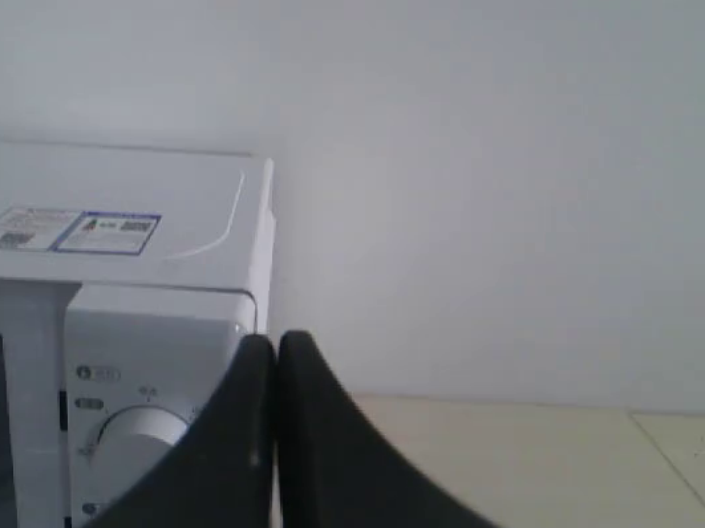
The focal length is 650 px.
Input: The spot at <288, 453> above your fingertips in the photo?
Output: No
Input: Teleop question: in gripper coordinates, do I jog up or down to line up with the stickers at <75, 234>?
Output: Down
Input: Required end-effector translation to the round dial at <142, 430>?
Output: Left 5.6 centimeters, down 11.7 centimeters, forward 12.9 centimeters
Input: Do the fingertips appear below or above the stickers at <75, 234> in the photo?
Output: Below
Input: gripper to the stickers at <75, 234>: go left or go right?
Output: Left
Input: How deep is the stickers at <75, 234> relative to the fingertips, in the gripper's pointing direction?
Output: 23.2 centimeters
